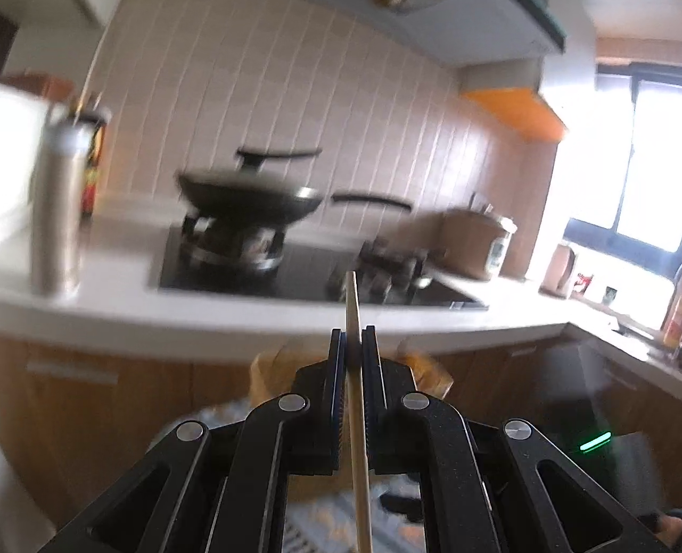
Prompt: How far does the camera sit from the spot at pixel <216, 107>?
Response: I'd estimate 768 mm.

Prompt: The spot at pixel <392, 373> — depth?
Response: Maybe 93 mm.

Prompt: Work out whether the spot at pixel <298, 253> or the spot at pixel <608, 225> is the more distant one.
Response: It would be the spot at pixel <608, 225>.

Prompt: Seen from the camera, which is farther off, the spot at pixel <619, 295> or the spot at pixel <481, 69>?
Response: My answer is the spot at pixel <619, 295>.

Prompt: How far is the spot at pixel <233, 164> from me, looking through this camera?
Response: It's 851 mm away.

